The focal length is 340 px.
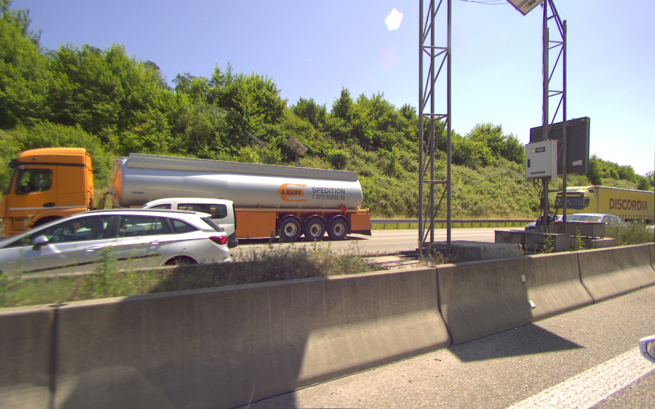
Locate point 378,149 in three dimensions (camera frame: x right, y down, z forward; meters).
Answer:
(5.81, -6.60, 39.90)

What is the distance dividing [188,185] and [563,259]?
12330 millimetres

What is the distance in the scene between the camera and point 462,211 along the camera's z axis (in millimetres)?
36339

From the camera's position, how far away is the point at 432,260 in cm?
424

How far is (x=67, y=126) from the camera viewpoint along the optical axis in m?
24.1

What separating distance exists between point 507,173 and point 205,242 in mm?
53288

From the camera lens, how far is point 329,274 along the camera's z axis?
3.38 meters

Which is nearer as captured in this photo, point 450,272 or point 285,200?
point 450,272

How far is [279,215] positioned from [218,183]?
2913 millimetres

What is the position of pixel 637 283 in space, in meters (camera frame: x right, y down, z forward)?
(6.27, 1.49, 6.86)

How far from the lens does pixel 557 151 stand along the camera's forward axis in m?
6.97

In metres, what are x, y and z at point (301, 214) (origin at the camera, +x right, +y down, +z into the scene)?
(-1.34, 0.36, 15.77)

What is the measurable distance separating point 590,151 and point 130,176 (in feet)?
293

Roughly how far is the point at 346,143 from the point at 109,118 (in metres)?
23.6

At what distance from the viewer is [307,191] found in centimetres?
1579

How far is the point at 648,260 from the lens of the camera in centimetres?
770

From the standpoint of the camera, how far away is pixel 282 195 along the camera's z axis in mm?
15236

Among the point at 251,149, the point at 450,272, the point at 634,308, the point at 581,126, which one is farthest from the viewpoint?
the point at 251,149

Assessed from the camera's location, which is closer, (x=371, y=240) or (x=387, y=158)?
(x=371, y=240)

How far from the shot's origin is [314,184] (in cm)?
1608

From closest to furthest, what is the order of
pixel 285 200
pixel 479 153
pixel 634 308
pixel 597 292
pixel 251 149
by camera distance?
1. pixel 634 308
2. pixel 597 292
3. pixel 285 200
4. pixel 251 149
5. pixel 479 153

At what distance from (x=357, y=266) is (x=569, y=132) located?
19.9 ft

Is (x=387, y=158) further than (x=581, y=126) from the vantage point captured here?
Yes
